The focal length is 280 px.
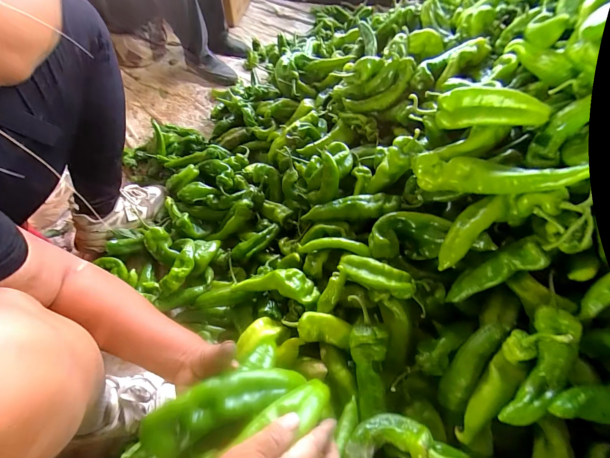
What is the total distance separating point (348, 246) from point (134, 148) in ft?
2.80

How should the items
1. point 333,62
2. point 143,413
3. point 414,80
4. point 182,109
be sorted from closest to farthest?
point 143,413
point 414,80
point 333,62
point 182,109

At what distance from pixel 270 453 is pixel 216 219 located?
1.962 ft

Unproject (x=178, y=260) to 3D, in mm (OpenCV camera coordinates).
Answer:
(-271, 68, 600)

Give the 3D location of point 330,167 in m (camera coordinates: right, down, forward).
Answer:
(0.048, -0.115, 0.528)

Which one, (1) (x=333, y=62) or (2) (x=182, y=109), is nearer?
(1) (x=333, y=62)

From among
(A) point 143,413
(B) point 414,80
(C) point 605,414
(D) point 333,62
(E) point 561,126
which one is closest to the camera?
(C) point 605,414

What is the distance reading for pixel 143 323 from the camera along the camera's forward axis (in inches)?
13.86

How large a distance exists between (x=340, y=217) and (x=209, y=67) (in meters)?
1.00

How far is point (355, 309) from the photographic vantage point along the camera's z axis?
0.49m

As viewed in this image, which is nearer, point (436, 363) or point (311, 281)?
point (436, 363)

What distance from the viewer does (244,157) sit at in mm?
790

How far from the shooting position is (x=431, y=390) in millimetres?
402

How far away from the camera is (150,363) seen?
0.34 m

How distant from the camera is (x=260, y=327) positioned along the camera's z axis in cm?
48.4

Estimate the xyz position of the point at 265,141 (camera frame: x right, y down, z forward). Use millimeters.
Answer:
(-114, -254, 818)

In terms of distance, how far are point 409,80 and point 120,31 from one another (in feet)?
3.94

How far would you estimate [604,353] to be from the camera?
1.158ft

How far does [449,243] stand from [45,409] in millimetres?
431

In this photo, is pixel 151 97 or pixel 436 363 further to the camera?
pixel 151 97

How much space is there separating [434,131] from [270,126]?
0.52 metres

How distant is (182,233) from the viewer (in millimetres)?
683

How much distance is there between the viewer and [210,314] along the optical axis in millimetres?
598
